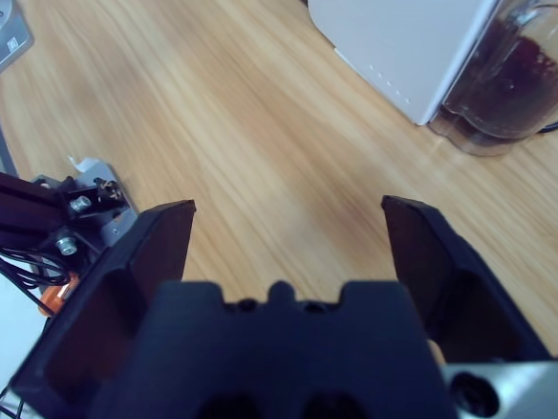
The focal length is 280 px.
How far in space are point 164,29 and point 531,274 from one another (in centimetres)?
45.9

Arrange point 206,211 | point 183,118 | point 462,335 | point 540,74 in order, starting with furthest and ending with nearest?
point 183,118
point 206,211
point 540,74
point 462,335

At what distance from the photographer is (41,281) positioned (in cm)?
25.4

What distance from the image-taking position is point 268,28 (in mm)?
327

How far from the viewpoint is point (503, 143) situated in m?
0.222

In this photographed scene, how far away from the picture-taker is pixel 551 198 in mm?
232

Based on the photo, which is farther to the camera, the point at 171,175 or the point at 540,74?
the point at 171,175

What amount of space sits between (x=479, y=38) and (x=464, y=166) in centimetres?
11.5

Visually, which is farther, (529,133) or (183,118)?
(183,118)

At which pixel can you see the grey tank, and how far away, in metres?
(511, 77), 0.170 metres

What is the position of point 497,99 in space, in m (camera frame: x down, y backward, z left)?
(-0.074, -0.189, -0.146)

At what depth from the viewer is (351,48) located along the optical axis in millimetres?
277

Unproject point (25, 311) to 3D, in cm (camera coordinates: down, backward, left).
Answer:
(10.9, -29.7, 27.2)

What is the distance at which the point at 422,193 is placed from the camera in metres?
0.252

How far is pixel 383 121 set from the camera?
0.275 m

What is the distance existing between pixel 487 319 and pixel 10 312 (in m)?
0.424

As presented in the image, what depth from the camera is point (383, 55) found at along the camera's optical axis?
0.239 meters

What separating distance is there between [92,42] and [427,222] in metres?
0.462
